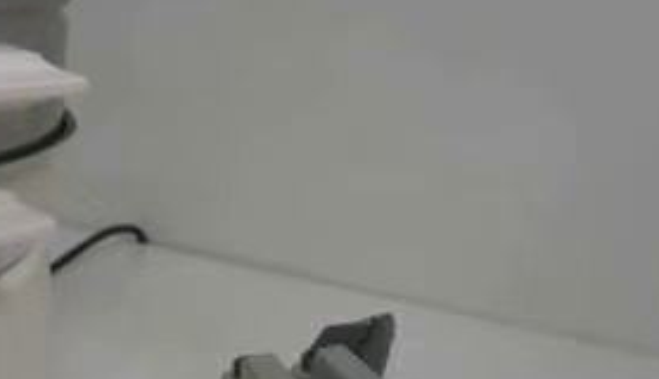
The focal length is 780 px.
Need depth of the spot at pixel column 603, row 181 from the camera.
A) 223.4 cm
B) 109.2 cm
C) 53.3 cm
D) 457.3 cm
C
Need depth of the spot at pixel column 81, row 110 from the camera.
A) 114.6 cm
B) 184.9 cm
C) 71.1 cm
C
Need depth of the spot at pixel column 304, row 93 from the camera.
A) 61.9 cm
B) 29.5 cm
A
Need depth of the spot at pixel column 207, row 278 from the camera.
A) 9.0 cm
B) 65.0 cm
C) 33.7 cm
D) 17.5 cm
B
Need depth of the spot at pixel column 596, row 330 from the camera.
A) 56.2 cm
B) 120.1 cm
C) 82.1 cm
A
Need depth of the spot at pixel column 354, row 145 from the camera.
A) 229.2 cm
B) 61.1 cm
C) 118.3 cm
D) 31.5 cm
B
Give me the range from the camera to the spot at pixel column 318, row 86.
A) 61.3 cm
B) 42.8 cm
A
